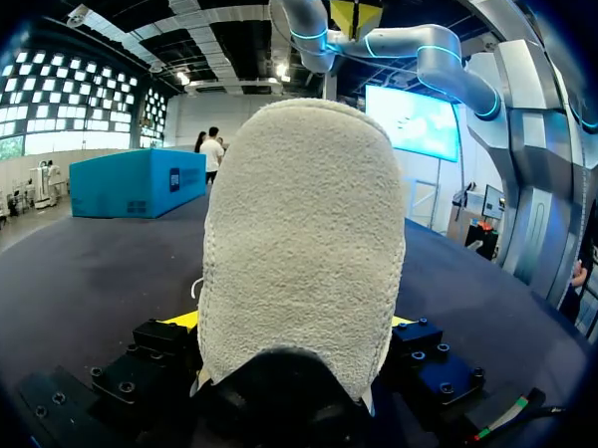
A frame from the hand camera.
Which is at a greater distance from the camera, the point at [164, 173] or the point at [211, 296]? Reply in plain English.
Of the point at [164, 173] and the point at [211, 296], the more distant from the viewpoint is the point at [164, 173].
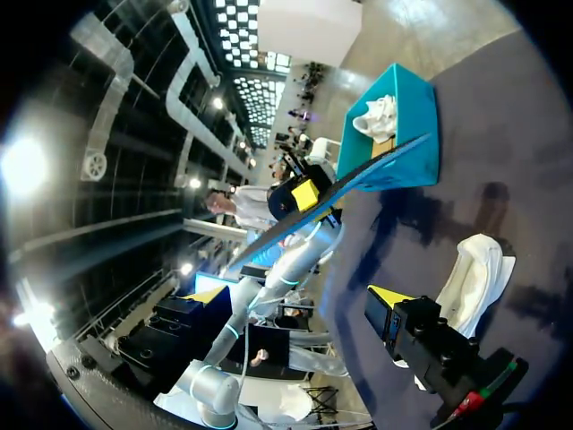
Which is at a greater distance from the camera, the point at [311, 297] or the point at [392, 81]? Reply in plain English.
Of the point at [311, 297] and the point at [392, 81], the more distant from the viewpoint is the point at [311, 297].
